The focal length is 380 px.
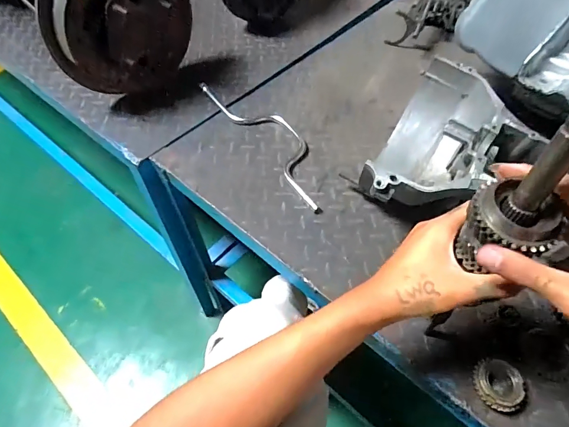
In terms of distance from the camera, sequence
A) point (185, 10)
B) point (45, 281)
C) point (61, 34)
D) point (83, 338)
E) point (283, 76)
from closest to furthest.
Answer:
point (61, 34)
point (185, 10)
point (283, 76)
point (83, 338)
point (45, 281)

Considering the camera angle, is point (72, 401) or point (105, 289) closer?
point (105, 289)

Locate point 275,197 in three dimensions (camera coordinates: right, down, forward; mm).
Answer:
(-14, -25, 603)

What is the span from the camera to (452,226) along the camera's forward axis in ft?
1.11

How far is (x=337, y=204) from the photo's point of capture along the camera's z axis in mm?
597

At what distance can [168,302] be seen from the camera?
4.059ft

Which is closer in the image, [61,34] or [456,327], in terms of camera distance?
[456,327]

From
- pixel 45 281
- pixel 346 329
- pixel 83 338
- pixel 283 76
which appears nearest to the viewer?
pixel 346 329

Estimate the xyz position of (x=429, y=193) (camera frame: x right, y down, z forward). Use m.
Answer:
(0.184, -0.025, 0.473)

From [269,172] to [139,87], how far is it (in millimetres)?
307

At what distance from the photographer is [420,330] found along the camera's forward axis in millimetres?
478

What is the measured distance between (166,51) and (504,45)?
1.898ft

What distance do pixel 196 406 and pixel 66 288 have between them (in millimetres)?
1186

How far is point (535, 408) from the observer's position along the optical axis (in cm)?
42.3

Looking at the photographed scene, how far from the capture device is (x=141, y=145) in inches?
26.40

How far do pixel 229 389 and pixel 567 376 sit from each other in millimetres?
405

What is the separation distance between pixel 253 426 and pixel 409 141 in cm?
51.6

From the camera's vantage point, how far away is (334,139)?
684mm

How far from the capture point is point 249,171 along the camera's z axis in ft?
2.08

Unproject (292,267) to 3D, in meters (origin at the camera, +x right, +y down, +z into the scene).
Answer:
(0.011, 0.076, 0.530)

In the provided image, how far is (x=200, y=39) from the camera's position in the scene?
893 mm

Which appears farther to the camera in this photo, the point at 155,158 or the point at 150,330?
the point at 150,330

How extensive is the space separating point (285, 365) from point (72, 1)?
62.3cm
